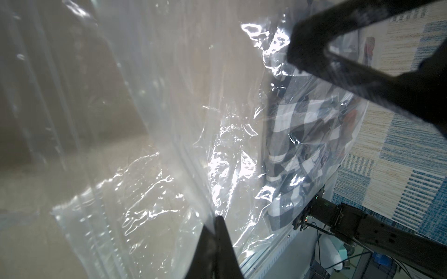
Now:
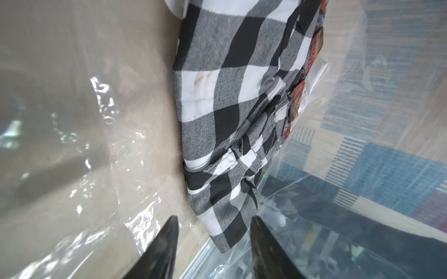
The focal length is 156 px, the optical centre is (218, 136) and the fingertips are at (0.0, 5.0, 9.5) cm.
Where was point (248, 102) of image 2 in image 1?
[310, 123]
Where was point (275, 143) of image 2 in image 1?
[329, 158]
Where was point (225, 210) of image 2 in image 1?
[286, 202]
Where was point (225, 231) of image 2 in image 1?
[281, 215]
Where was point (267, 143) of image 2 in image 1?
[323, 156]
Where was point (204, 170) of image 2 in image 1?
[281, 164]
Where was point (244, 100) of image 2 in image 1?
[307, 122]
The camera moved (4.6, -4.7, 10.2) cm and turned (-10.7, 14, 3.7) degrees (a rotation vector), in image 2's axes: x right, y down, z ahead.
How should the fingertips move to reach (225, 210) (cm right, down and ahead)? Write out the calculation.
Same point in image 1: (286, 202)
Lens distortion: small
With the camera's turn undone = (286, 202) rotated by (10.7, -14, -3.7) degrees = (245, 164)
Parallax in y = 164 - 210 = -46 px
Pixels from centre = 164 - 136 = 28 px
Depth = (focal length × move down - pixels from centre × move ahead) / parallax = (156 × (-4.7) - 28 × 10.2) / (-46) = (-733.2 - 285.6) / (-46) = -1018.8 / (-46) = 22.1 cm
Right of the camera ≈ 0.9 cm
Down from the camera ≈ 9.9 cm
Offset = (right, down, depth) - fingertips = (0.9, 9.9, 22.1) - (0.0, 5.0, 9.5) = (0.9, 4.9, 12.6) cm
Would the fingertips close on that exact spot? no
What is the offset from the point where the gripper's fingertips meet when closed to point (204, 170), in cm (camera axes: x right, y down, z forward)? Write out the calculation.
Same point in image 1: (281, 164)
Lens distortion: small
With the camera's turn undone = (281, 164) rotated by (10.7, -14, -3.7) degrees = (240, 131)
Parallax in y = 131 - 170 = -39 px
Pixels from centre = 131 - 136 = -5 px
Depth = (focal length × move down - pixels from centre × move ahead) / parallax = (156 × (-4.7) - (-5) × 10.2) / (-39) = (-733.2 - (-51)) / (-39) = -682.2 / (-39) = 17.5 cm
Right of the camera ≈ -1.6 cm
Down from the camera ≈ 3.6 cm
Offset = (right, down, depth) - fingertips = (-1.6, 3.6, 17.5) - (0.0, 5.0, 9.5) = (-1.6, -1.4, 8.0) cm
Would the fingertips close on that exact spot? no
